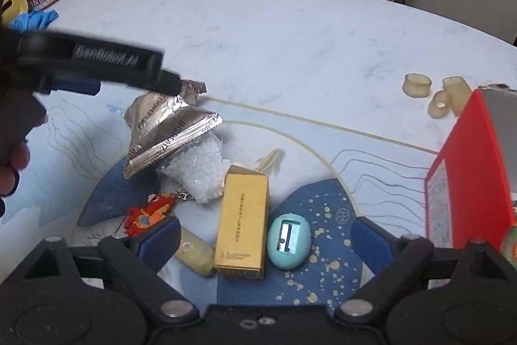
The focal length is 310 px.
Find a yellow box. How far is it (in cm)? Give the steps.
Pixel: (242, 221)
Edge pixels: (219, 220), (266, 223)
Size in the image = √((266 - 219)² + (223 - 220)²) = 47 px
True size ≈ 3.2 cm
Depth = focal length × true size / size in the image = 310 × 3.2 / 47 = 21.1 cm
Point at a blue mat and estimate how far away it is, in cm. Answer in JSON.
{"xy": [323, 197], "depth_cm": 24.2}
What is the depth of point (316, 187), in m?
0.248
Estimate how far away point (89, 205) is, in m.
0.247
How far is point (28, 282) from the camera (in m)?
0.050
